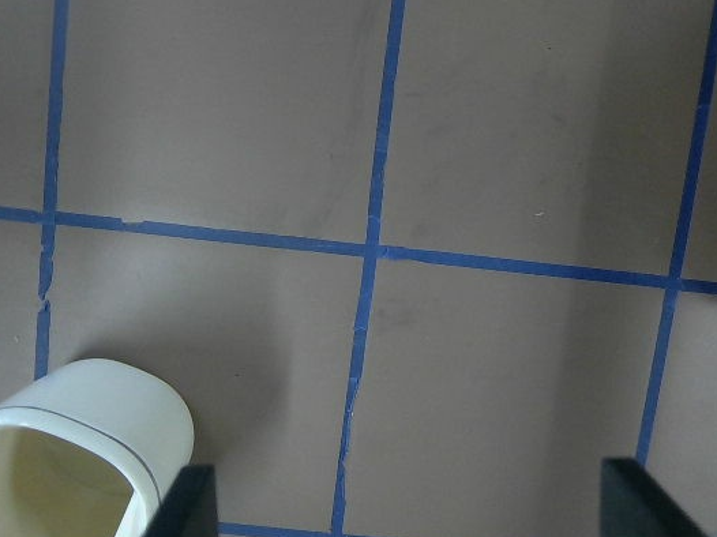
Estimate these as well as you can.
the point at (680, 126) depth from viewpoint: 18.2 inches
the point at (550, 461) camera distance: 20.1 inches
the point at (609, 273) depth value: 19.0 inches
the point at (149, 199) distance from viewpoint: 18.5 inches
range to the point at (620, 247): 18.9 inches
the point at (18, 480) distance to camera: 18.1 inches
